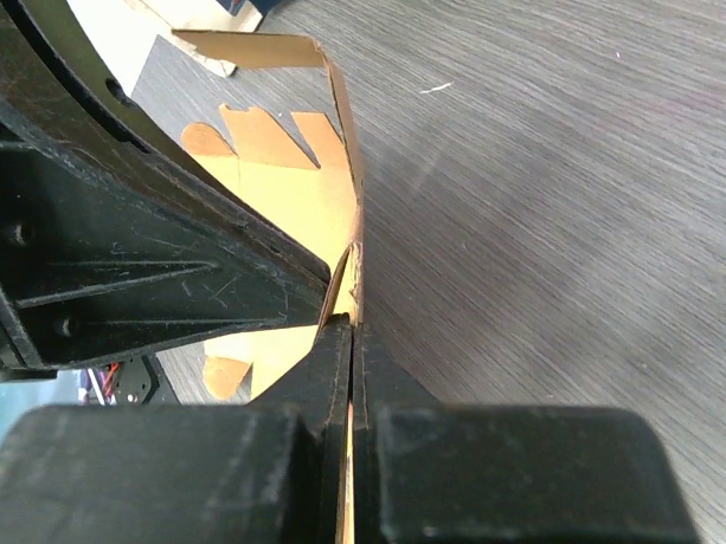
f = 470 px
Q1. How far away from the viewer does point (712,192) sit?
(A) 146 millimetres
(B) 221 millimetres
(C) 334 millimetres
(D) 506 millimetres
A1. (B)

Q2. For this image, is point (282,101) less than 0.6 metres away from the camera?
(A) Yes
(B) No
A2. (A)

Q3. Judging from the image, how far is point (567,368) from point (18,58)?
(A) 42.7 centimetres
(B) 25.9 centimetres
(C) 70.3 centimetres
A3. (B)

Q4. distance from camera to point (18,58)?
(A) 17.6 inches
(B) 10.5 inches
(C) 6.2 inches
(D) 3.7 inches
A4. (D)

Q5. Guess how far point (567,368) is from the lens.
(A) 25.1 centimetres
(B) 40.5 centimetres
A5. (A)

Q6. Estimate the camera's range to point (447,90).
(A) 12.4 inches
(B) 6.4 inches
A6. (A)

